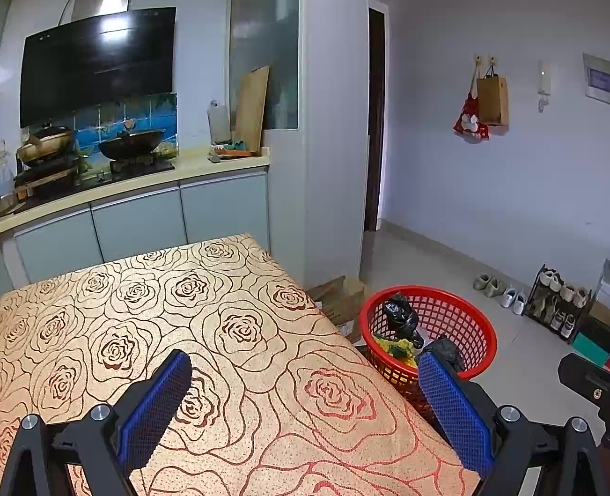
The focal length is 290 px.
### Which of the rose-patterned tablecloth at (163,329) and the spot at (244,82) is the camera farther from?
The spot at (244,82) is further away.

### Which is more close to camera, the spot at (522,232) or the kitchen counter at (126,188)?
The kitchen counter at (126,188).

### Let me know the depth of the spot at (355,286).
Roughly 1.23 metres from the viewpoint.

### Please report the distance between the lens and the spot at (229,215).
That's 1.19 metres.

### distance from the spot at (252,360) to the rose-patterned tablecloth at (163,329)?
Somewhere around 0.14 metres.

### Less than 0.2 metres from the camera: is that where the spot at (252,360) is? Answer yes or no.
no

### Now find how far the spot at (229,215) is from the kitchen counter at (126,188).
Close to 0.45 metres.

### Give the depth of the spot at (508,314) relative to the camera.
Looks like 1.40 metres.

